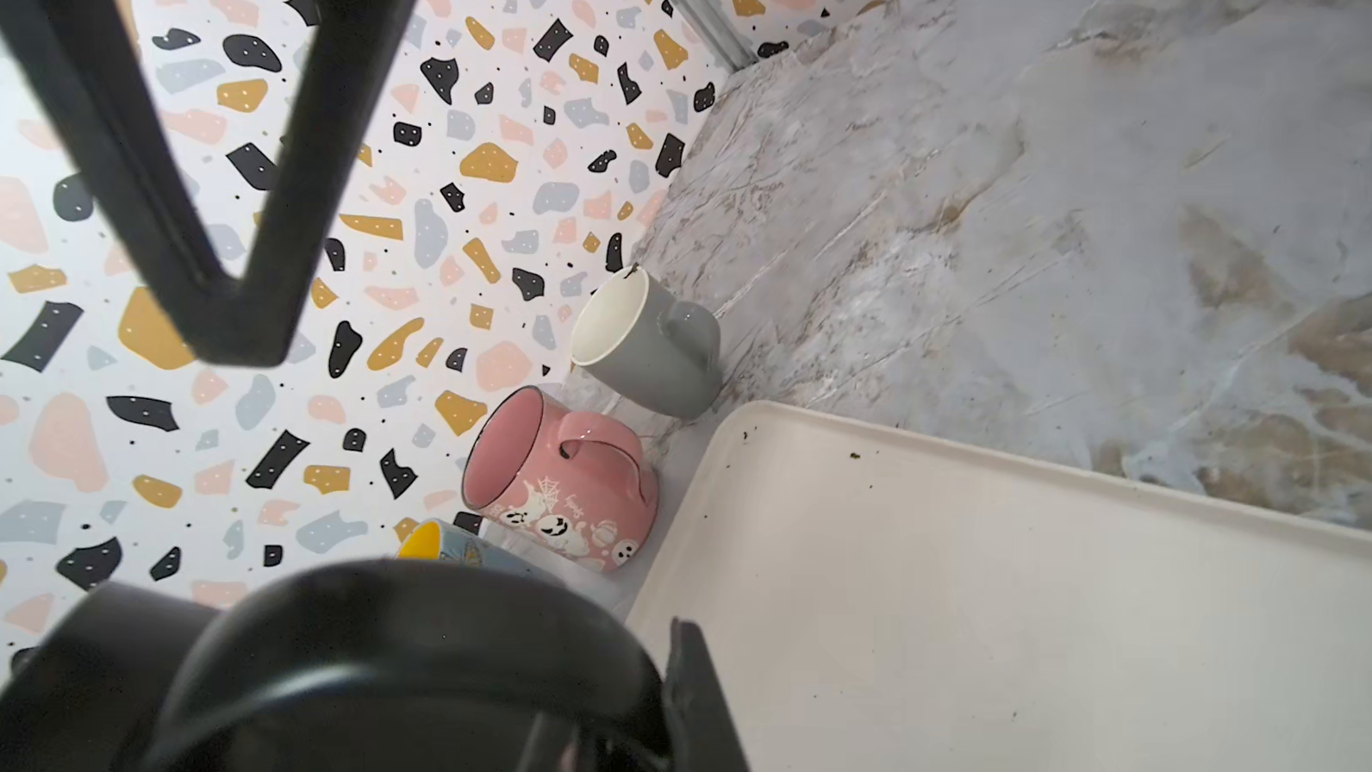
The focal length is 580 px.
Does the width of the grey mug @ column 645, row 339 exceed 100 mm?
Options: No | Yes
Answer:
No
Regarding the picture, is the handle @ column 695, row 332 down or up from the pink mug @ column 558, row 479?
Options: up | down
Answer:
up
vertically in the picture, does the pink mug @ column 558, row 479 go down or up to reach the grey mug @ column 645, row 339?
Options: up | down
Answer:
up
